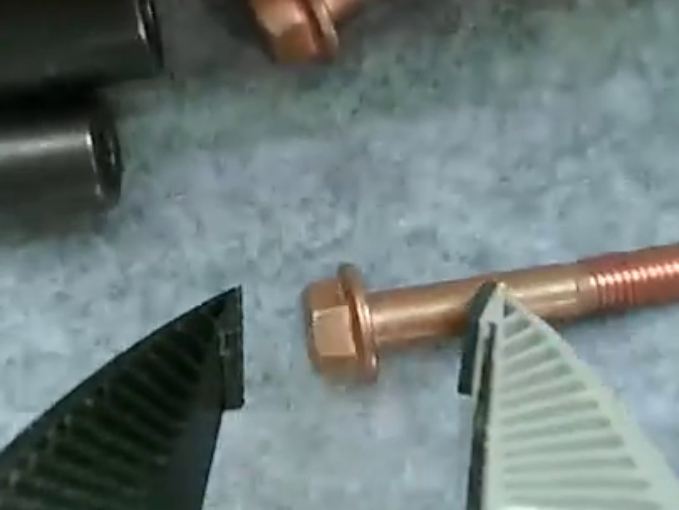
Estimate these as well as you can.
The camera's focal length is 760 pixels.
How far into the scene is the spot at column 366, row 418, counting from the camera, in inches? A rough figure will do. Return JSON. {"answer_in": 5}
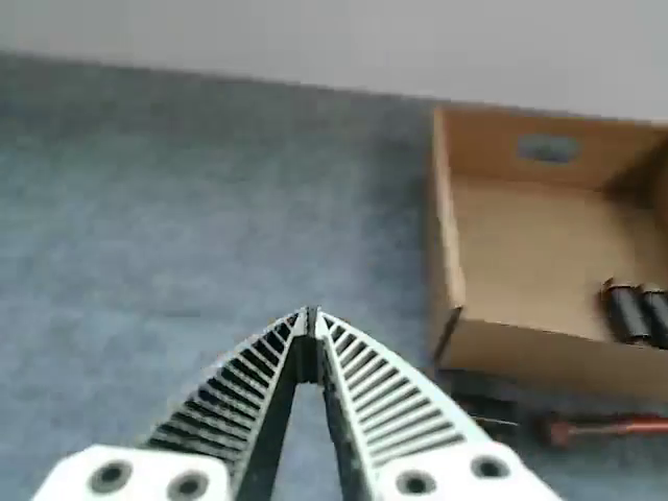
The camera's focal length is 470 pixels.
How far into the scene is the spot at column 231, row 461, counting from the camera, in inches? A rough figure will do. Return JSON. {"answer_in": 3}
